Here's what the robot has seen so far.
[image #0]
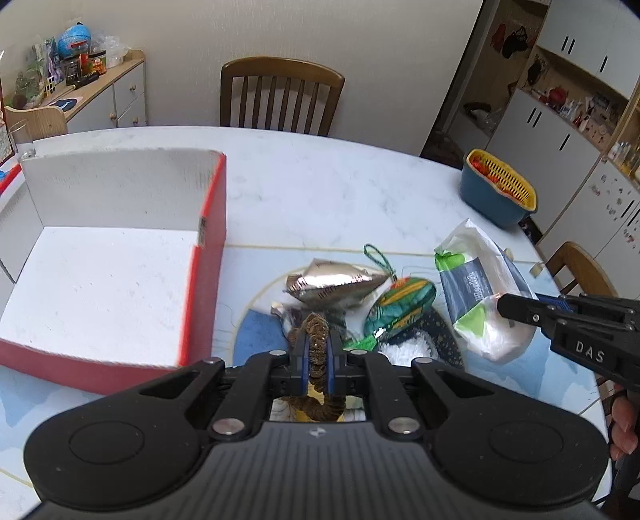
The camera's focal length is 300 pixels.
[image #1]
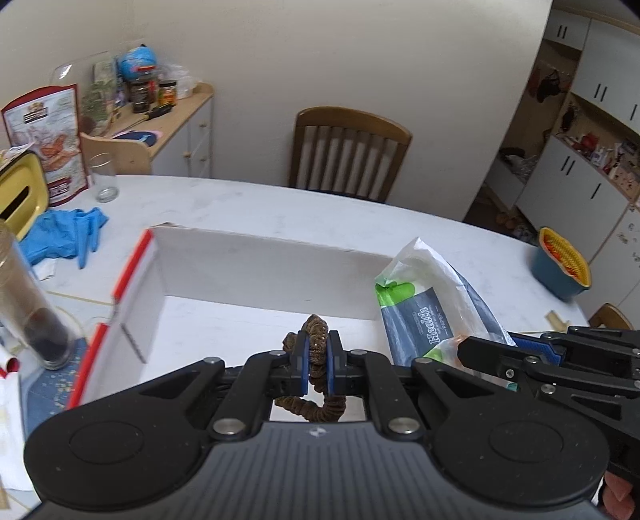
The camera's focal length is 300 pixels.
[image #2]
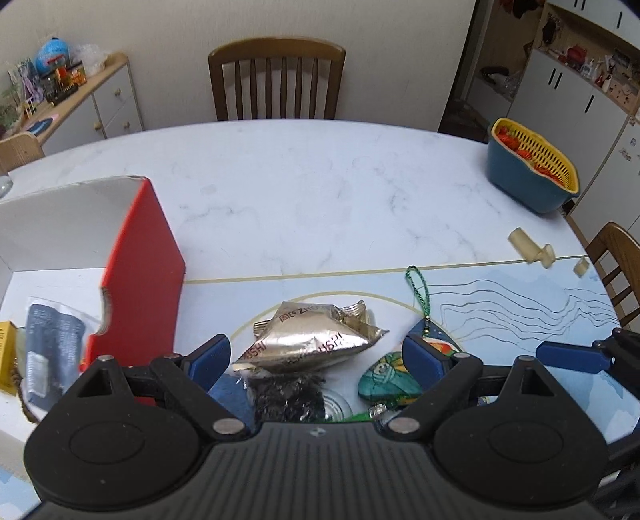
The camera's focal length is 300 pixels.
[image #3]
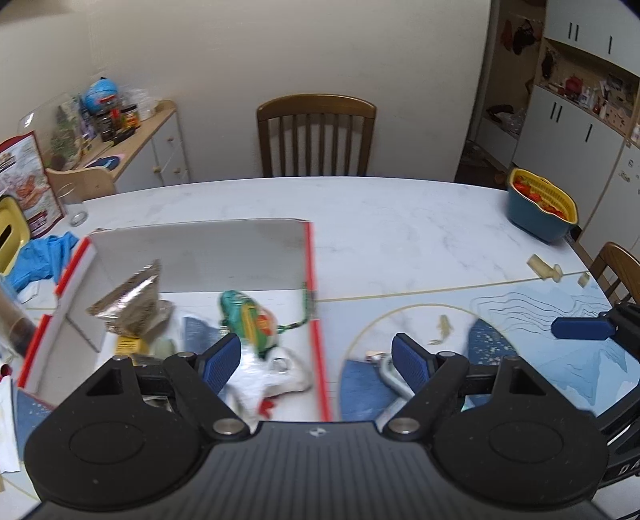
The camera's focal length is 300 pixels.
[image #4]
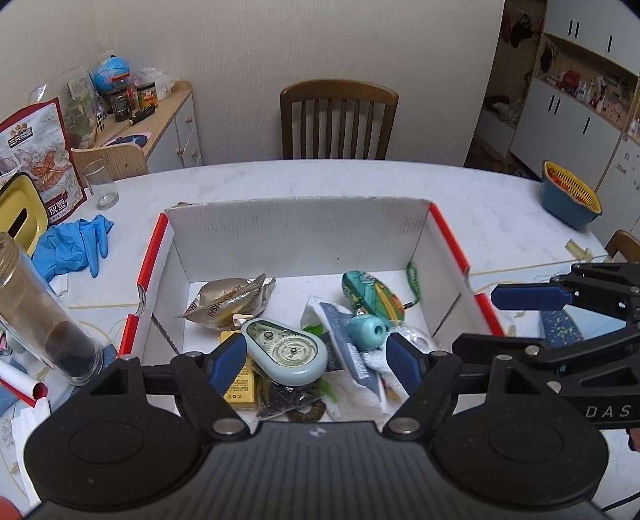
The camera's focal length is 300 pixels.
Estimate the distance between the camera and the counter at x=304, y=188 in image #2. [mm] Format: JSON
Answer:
{"answer_mm": 350}
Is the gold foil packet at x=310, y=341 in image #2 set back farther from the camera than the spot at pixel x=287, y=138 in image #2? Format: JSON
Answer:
{"answer": false}
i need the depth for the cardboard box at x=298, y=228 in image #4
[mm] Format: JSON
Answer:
{"answer_mm": 308}
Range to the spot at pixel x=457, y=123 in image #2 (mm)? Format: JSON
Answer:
{"answer_mm": 2203}
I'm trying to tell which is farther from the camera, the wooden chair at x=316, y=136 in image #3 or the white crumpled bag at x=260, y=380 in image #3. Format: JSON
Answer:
{"answer": "wooden chair"}
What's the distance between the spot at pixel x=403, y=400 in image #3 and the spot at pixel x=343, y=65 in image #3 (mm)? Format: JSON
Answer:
{"answer_mm": 1127}
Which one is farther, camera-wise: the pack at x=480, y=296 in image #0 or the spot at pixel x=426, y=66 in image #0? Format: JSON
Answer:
{"answer": "spot at pixel x=426, y=66 in image #0"}
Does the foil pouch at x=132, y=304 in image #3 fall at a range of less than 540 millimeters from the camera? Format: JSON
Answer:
{"answer": true}
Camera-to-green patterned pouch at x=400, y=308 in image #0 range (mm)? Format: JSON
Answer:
{"answer_mm": 267}
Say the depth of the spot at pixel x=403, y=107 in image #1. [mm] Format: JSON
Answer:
{"answer_mm": 1041}
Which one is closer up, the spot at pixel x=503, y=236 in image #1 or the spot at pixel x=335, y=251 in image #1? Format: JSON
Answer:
{"answer": "spot at pixel x=335, y=251 in image #1"}
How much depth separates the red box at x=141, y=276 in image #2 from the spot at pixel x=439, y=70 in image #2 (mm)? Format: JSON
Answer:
{"answer_mm": 775}
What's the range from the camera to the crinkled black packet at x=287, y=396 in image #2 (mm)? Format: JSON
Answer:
{"answer_mm": 174}
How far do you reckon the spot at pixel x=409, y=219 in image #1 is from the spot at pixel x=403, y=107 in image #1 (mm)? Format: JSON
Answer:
{"answer_mm": 725}
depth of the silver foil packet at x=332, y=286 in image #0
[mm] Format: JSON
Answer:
{"answer_mm": 258}
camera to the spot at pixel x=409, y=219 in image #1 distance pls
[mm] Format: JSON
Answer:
{"answer_mm": 582}
